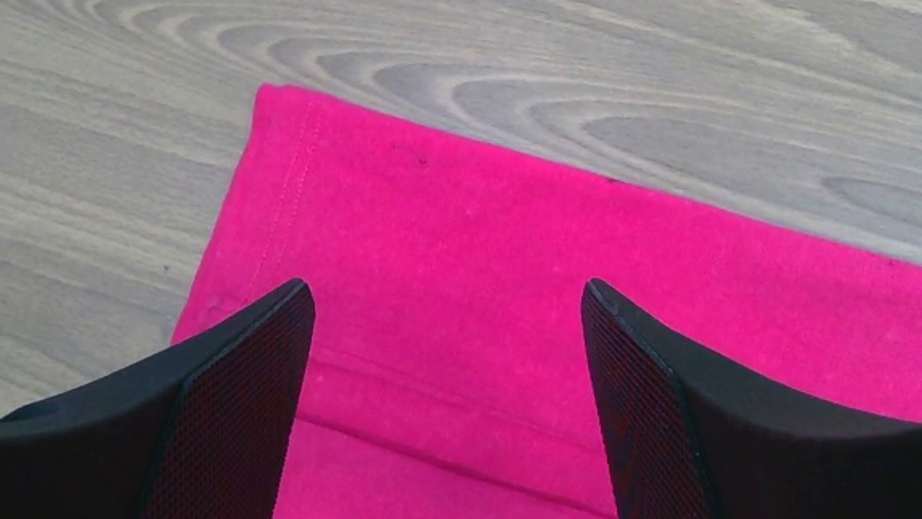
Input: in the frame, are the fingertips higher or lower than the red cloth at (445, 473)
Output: Higher
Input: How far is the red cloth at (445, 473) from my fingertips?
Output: About 11.7 centimetres
